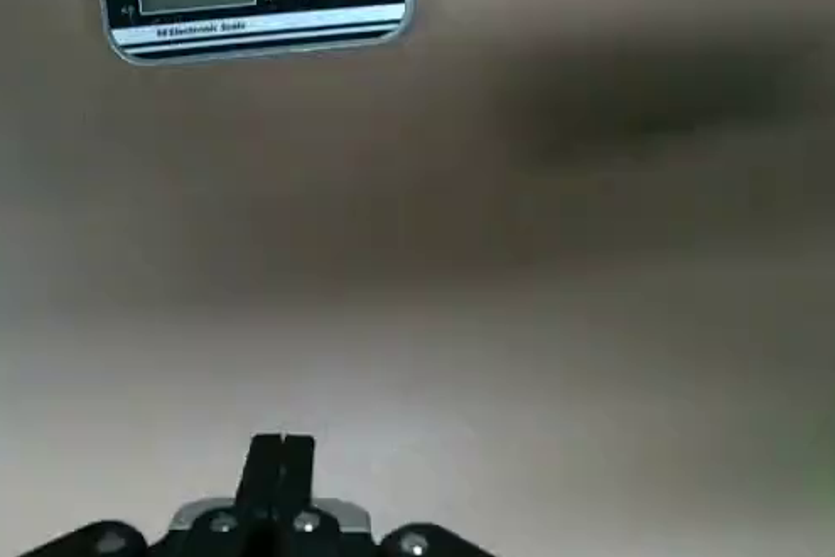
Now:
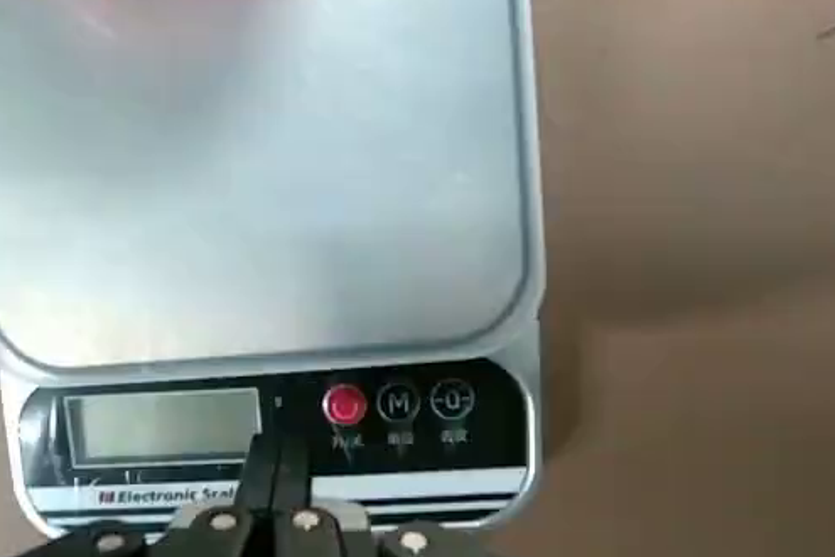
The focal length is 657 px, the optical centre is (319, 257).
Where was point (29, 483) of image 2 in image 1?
[112, 26]
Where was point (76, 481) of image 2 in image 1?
[142, 23]
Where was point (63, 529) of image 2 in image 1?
[137, 57]
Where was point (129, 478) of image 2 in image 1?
[175, 19]
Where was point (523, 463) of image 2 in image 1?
[403, 0]
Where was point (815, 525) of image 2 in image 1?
[567, 59]
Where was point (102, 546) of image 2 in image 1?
on the gripper
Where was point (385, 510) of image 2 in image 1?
[328, 32]
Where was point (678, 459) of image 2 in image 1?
[491, 22]
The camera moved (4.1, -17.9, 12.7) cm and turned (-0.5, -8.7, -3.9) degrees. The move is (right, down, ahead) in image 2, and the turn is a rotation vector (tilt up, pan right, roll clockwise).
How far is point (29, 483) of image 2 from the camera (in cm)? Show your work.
Same point in image 1: (112, 26)
Lens distortion: small
With the camera's turn undone = (112, 26) rotated by (0.5, 8.7, 3.9) degrees = (233, 18)
Shift in y = 18 - 483 = -465 px
Pixels from centre = 18 - 257 = -239 px
Depth = (focal length · move down - pixels from centre · move ahead) / shift = (657 · (-17.9) - (-239) · 12.7) / (-465) = (-11760.3 - (-3035.3)) / (-465) = -8725 / (-465) = 18.8 cm
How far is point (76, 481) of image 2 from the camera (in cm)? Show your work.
Same point in image 1: (142, 23)
Lens distortion: small
With the camera's turn undone = (142, 23) rotated by (0.5, 8.7, 3.9) degrees = (261, 15)
Shift in y = 15 - 481 = -466 px
Pixels from centre = 15 - 257 = -242 px
Depth = (focal length · move down - pixels from centre · move ahead) / shift = (657 · (-17.9) - (-242) · 12.7) / (-466) = (-11760.3 - (-3073.4)) / (-466) = -8686.9 / (-466) = 18.6 cm
